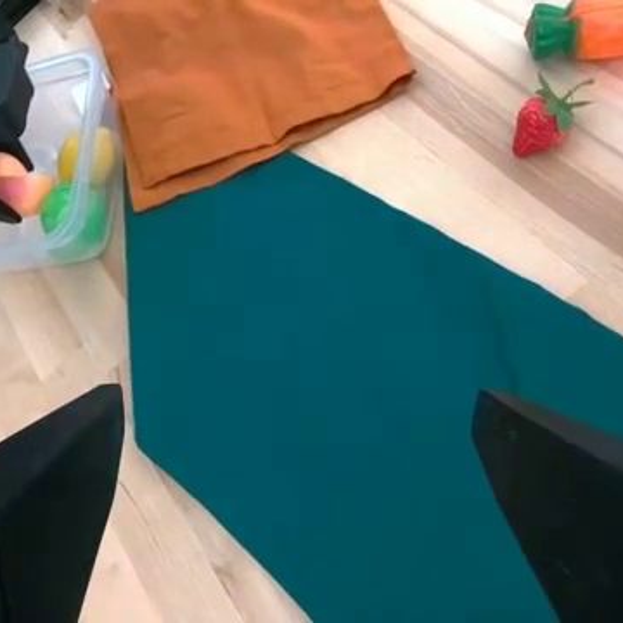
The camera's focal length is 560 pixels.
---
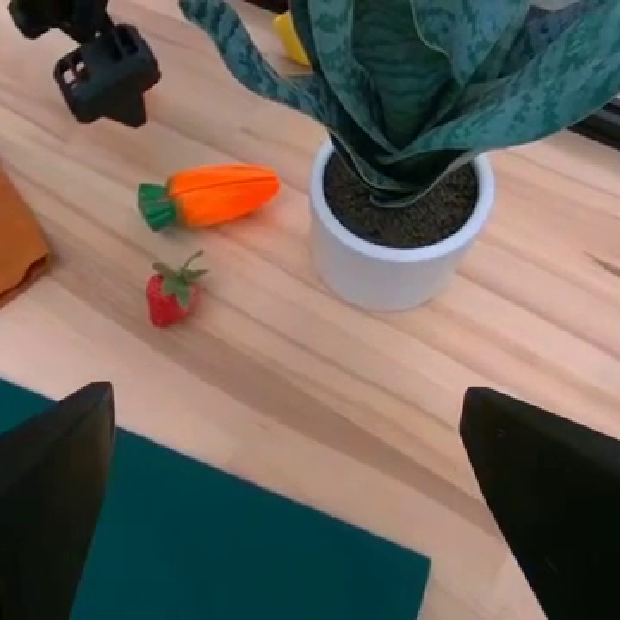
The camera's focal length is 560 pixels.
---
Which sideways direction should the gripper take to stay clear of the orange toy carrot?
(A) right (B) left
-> (A)
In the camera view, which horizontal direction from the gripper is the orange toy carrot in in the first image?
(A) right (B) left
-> (A)
